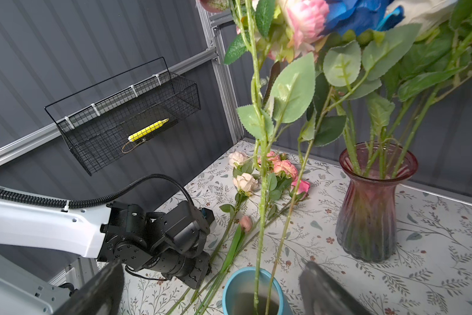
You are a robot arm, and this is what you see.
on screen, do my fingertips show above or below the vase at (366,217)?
below
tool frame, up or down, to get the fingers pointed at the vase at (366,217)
down
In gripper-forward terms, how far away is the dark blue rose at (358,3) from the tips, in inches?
5.4 inches
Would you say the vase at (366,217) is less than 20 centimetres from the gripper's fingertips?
nope
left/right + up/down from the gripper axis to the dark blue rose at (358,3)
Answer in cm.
right by 11.6 centimetres, up by 12.1 centimetres
